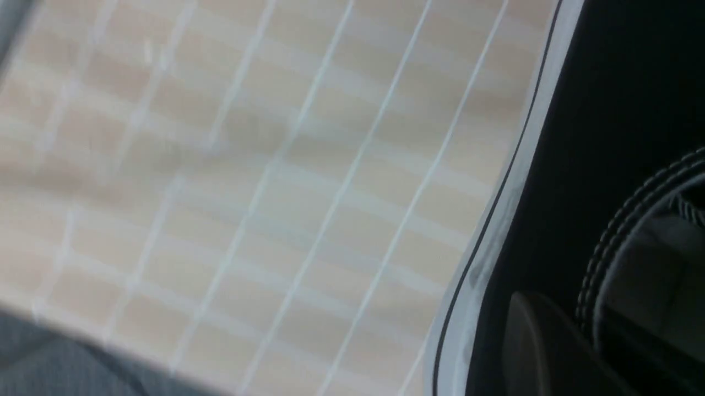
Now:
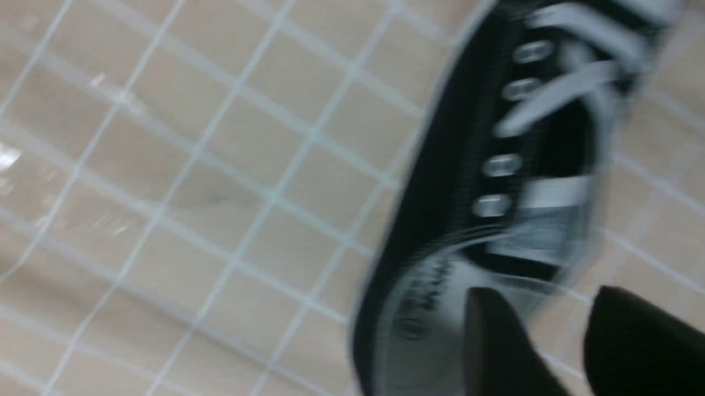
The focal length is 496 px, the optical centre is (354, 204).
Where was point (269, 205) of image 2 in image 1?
[304, 104]
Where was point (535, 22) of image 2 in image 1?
out of view
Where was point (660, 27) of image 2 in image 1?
out of view
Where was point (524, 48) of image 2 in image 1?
out of view
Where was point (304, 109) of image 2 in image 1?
[327, 17]
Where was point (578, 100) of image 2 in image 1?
out of view
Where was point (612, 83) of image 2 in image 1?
out of view
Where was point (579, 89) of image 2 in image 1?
out of view
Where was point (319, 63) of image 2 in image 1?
out of view
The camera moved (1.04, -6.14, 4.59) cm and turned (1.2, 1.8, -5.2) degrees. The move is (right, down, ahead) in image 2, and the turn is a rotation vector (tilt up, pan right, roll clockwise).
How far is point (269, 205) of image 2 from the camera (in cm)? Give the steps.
Match in image 1: (304, 104)
Lens distortion: small
Without the rotation = (304, 104) rotated by (-1.2, -1.8, 5.2) degrees = (297, 110)
Disparity in y = 110 - 205 = -95 px
Pixels from centre = 110 - 204 = -94 px
Depth = (focal length · move down - pixels from centre · move ahead) / disparity = (496 · (-6.14) - (-94) · 4.59) / (-95) = (-3045.44 - (-431.46)) / (-95) = -2613.98 / (-95) = 27.5 cm
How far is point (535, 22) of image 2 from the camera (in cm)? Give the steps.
Match in image 1: out of view, so can't triangulate
Depth ≈ 22.1 cm
